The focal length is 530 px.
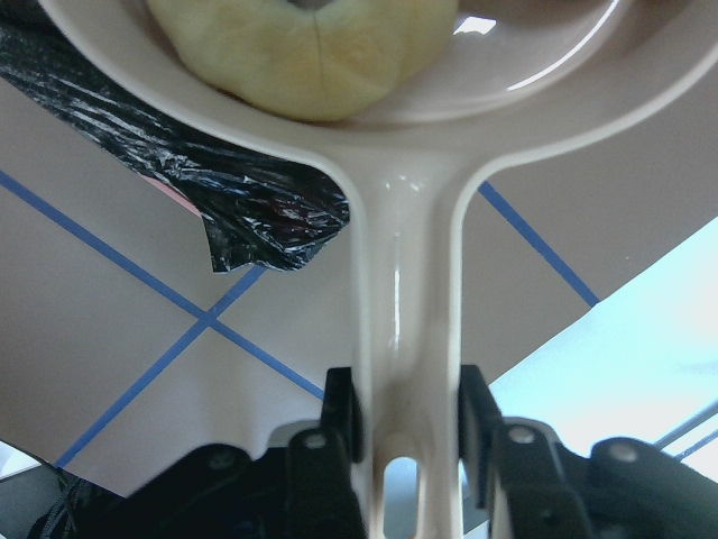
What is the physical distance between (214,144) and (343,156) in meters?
0.144

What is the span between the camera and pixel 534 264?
17.32 inches

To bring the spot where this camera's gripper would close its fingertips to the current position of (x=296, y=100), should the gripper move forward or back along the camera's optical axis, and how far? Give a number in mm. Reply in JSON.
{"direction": "forward", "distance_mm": 25}

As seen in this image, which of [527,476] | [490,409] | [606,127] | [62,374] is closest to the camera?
[527,476]

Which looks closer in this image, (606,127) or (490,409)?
(490,409)

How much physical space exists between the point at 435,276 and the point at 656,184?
0.344m

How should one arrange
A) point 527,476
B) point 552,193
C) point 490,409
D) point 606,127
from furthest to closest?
point 552,193, point 606,127, point 490,409, point 527,476

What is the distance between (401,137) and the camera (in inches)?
6.81

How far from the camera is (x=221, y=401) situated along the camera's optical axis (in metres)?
0.483

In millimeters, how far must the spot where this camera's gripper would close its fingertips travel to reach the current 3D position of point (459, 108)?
110

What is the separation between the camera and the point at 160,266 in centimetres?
41.3

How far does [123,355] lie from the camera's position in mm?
451

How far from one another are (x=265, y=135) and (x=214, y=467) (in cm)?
9.1

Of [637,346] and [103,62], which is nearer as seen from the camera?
[103,62]

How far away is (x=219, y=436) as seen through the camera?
1.652 ft

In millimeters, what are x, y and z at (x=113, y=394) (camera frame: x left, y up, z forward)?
(228, -114, 470)

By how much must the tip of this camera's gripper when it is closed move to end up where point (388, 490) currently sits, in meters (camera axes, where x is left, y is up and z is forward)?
(0.005, -0.030, 0.003)

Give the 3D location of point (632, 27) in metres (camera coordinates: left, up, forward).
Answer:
(-0.095, 0.086, 0.187)

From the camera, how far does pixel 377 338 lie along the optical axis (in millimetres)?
148

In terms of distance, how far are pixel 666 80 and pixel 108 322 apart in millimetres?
425

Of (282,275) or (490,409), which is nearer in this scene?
(490,409)

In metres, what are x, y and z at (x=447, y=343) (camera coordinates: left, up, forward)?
(-0.022, -0.021, 0.146)

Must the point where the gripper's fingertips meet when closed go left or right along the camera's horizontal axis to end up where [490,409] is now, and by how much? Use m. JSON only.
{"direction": "right", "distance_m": 0.019}

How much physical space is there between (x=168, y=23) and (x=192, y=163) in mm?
108

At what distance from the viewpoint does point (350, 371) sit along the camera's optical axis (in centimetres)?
15.2

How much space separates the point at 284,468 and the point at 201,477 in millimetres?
15

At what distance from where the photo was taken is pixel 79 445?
0.495 m
